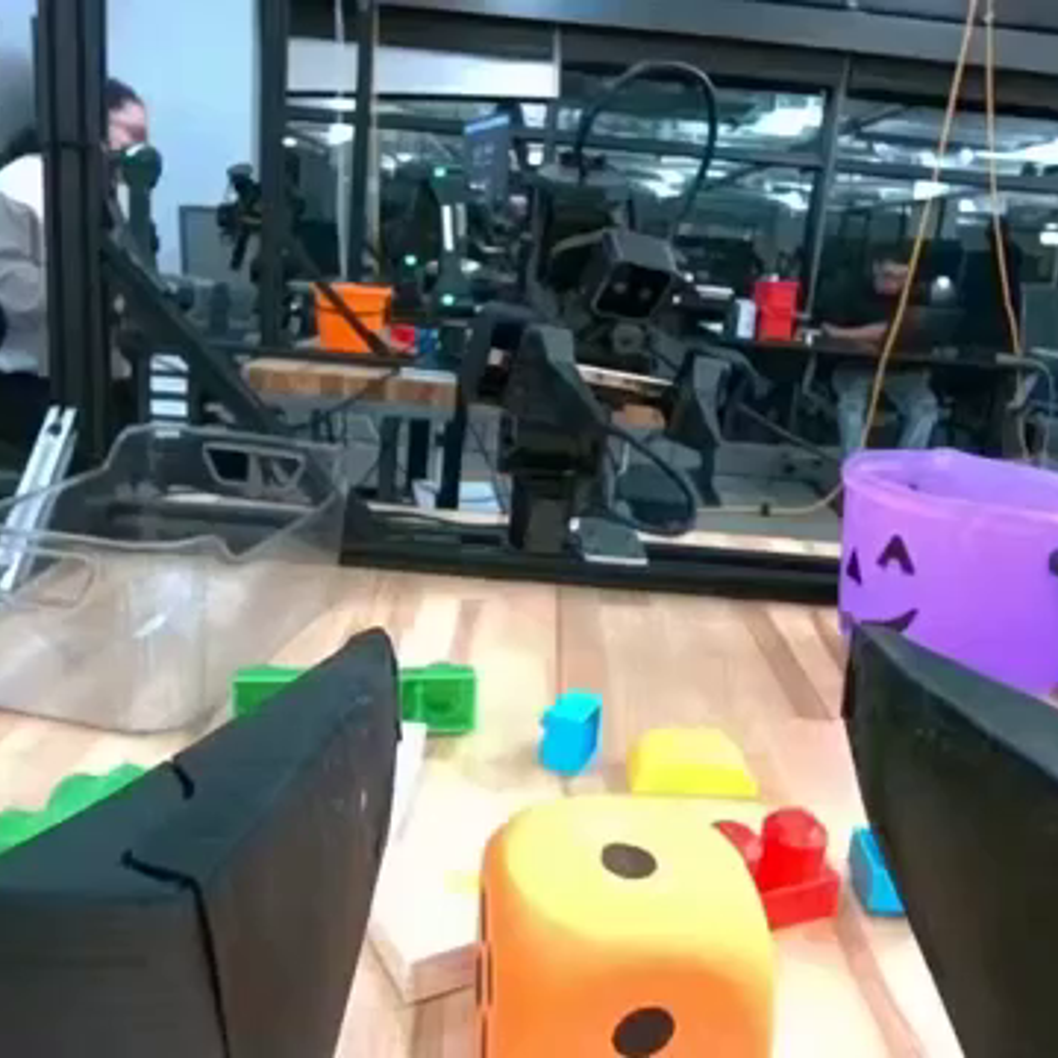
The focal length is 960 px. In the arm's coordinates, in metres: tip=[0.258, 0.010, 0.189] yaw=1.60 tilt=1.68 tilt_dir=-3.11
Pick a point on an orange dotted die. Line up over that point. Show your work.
Orange dotted die: at (624, 953)
Spot straight below the gripper: below the image
Gap right in the image ≈ 0.017 m
Gap up in the image ≈ 0.118 m
Image right, in the arm's axes = (cos(yaw), sin(yaw)) = (cos(1.60), sin(1.60)) = (-0.029, 1.000)
Image up, in the arm's axes = (-sin(yaw), cos(yaw)) = (-1.000, -0.029)
Move = gap right * image right + gap up * image up = 0.017 * (-0.029, 1.000) + 0.118 * (-1.000, -0.029) = (-0.118, 0.014) m
Goal = tip + move = (0.258, 0.010) + (-0.118, 0.014) = (0.140, 0.024) m
Distance to move = sqrt((-0.118)^2 + 0.014^2) = 0.119 m
Lined up already (within 0.02 m)? 0.119 >= 0.02, so no
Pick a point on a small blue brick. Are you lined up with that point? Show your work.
Small blue brick: at (571, 718)
Spot straight below the gripper: below the image
Gap right in the image ≈ 0.011 m
Gap up in the image ≈ 0.343 m
Image right, in the arm's axes = (cos(yaw), sin(yaw)) = (cos(1.60), sin(1.60)) = (-0.029, 1.000)
Image up, in the arm's axes = (-sin(yaw), cos(yaw)) = (-1.000, -0.029)
Move = gap right * image right + gap up * image up = 0.011 * (-0.029, 1.000) + 0.343 * (-1.000, -0.029) = (-0.343, 0.001) m
Goal = tip + move = (0.258, 0.010) + (-0.343, 0.001) = (-0.085, 0.011) m
Distance to move = sqrt((-0.343)^2 + 0.001^2) = 0.343 m
Lined up (within 0.02 m)? 0.343 >= 0.02, so no
